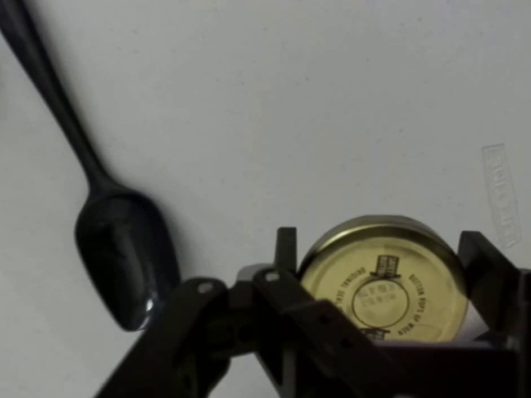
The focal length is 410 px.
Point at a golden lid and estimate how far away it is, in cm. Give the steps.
Location: (380, 266)
Edges: (328, 232), (460, 325)
Apparent span = √((460 - 328)² + (325 - 232)²) = 161 px
Actual span ≈ 5.9 cm
Distance = focal length · actual span / apparent span = 410 · 5.9 / 161 = 15.0 cm
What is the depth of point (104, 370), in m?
0.278
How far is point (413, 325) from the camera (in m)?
0.152
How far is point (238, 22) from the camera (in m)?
0.245
